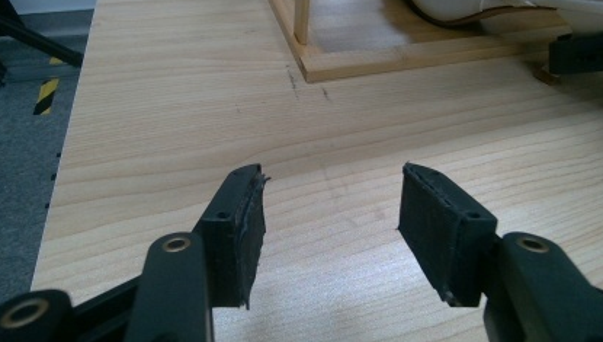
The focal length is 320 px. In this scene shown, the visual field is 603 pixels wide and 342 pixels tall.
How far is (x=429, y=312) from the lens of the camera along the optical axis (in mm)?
141

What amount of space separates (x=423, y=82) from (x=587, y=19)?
116mm

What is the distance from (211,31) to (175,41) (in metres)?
0.032

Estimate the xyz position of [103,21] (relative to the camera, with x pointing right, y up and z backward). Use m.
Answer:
(-0.172, 0.131, -0.271)

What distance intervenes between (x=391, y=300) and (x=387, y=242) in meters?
0.029

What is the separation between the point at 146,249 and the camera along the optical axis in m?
0.151

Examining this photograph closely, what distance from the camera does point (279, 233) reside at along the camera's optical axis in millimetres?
160

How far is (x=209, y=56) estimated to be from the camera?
0.814ft

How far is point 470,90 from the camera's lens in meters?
0.239

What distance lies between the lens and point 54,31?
42.83 inches

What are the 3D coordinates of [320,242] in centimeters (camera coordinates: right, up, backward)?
(1.0, -3.6, -15.9)

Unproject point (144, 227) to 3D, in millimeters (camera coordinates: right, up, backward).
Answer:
(-79, -29, -158)

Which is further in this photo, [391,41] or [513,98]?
[391,41]

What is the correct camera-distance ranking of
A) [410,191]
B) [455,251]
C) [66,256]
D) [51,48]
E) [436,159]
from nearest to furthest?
1. [455,251]
2. [410,191]
3. [66,256]
4. [436,159]
5. [51,48]

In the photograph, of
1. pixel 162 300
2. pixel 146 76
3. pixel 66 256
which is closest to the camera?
pixel 162 300

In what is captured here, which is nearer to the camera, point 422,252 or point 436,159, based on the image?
point 422,252

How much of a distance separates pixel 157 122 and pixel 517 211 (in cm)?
22.2

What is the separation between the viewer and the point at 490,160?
197 mm

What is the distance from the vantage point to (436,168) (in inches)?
7.55

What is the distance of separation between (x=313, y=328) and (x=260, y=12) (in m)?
0.270

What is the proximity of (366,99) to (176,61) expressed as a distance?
0.148 meters

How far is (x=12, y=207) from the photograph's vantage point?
72.4 cm

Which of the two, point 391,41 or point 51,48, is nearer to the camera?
point 391,41
